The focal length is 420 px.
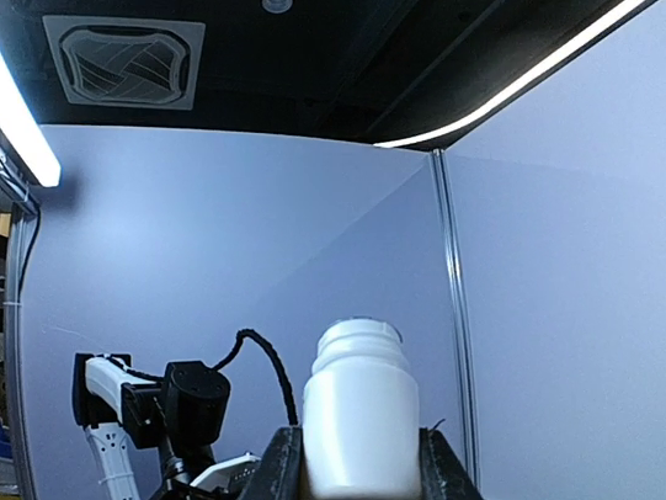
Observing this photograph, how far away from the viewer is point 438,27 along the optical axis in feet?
8.56

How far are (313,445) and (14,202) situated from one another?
88.0 cm

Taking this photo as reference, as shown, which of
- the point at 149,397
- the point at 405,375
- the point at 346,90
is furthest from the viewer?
the point at 346,90

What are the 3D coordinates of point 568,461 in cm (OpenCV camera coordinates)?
(46.1, 43.1, 67.2)

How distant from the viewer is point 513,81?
262.1cm

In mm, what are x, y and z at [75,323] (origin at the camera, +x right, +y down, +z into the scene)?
(-508, 149, 712)

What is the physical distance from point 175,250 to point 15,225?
355 mm

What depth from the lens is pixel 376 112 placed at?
3597mm

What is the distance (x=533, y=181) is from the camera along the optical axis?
0.81 meters

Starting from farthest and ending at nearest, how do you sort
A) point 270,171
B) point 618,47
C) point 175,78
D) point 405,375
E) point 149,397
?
point 175,78
point 270,171
point 618,47
point 149,397
point 405,375

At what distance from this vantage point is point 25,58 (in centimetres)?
207.9

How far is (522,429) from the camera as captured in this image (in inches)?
31.66

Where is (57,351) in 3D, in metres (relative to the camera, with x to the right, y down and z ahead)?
(-0.543, 0.204, 0.686)

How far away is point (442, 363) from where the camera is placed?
989 mm

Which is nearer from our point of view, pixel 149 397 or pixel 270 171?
pixel 149 397

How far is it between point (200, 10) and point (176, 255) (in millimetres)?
2046

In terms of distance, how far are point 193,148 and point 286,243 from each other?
29.7 centimetres

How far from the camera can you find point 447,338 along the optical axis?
1.01m

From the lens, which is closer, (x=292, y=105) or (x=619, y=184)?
(x=619, y=184)

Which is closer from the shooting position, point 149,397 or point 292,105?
point 149,397

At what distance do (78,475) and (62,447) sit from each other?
2.51 inches

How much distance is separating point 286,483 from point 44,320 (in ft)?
2.75

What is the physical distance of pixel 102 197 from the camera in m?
0.78
